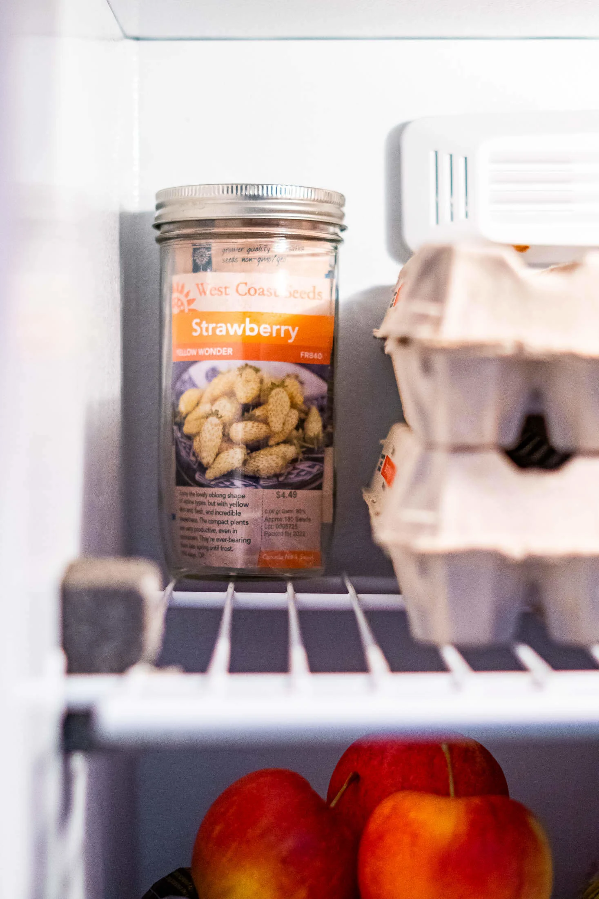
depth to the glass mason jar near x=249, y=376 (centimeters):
58.1
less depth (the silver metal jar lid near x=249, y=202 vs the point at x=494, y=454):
point at x=494, y=454
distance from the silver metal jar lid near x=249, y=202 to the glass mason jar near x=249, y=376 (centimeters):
7.9
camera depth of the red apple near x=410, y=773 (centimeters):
59.8
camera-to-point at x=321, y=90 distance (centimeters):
65.9
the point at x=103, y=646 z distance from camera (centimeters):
50.2
